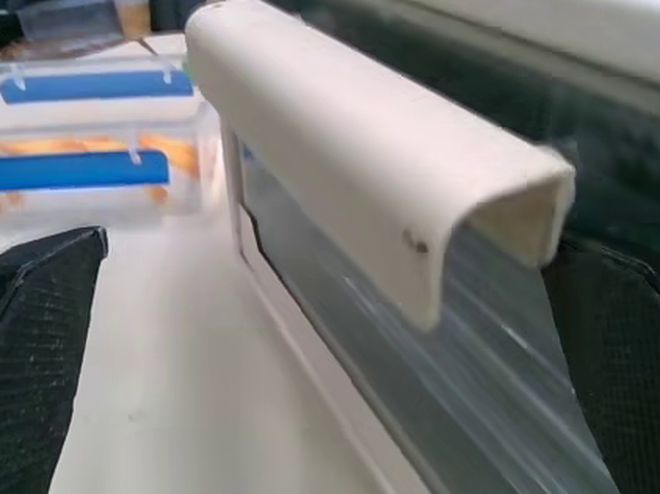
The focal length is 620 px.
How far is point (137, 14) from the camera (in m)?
1.012
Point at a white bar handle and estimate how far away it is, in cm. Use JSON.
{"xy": [364, 149], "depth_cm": 9.7}
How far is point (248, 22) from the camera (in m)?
0.160
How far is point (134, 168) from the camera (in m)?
0.372
